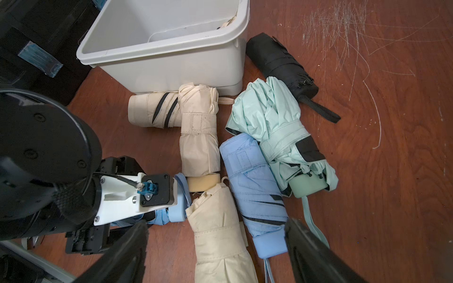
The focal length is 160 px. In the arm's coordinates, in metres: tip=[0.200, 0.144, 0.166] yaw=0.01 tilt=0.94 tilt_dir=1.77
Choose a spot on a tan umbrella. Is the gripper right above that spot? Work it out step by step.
Tan umbrella: pixel (197, 97)
Spot straight below the gripper: (245, 224)
Error right in the picture: about -0.058 m
Error up in the picture: about 0.169 m
Picture right, in the arm's axes = (cos(yaw), sin(yaw)) = (cos(0.01), sin(0.01)) = (1.000, 0.010)
Picture up, in the arm's axes = (-sin(yaw), cos(yaw)) = (-0.010, 1.000)
Move = error right * picture right + error up * picture up = -0.058 * (1.000, 0.010) + 0.169 * (-0.010, 1.000) = (-0.060, 0.168) m
New position = tip + move = (0.200, 0.144) + (-0.060, 0.168) = (0.140, 0.312) m
Distance to move = sqrt((-0.060)^2 + 0.168^2) = 0.178 m
Lined up (within 0.02 m)? 0.178 >= 0.02, so no
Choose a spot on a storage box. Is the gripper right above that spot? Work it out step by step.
Storage box: pixel (159, 44)
Spot straight below the gripper: (245, 224)
Error right in the picture: about -0.087 m
Error up in the picture: about 0.202 m
Picture right, in the arm's axes = (cos(yaw), sin(yaw)) = (cos(0.01), sin(0.01)) = (1.000, 0.010)
Picture up, in the arm's axes = (-sin(yaw), cos(yaw)) = (-0.010, 1.000)
Move = error right * picture right + error up * picture up = -0.087 * (1.000, 0.010) + 0.202 * (-0.010, 1.000) = (-0.089, 0.201) m
New position = tip + move = (0.200, 0.144) + (-0.089, 0.201) = (0.111, 0.345) m
Distance to move = sqrt((-0.089)^2 + 0.201^2) = 0.220 m
Lined up (within 0.02 m)? 0.220 >= 0.02, so no
